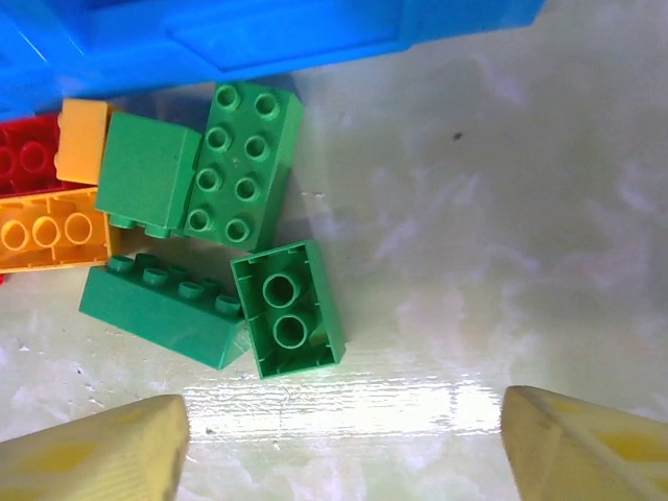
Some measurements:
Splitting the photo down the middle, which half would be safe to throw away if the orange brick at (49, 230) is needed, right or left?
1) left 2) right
2
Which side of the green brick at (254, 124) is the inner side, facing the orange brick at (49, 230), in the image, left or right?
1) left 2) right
1
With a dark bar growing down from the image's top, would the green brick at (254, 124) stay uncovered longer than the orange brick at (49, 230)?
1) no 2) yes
1
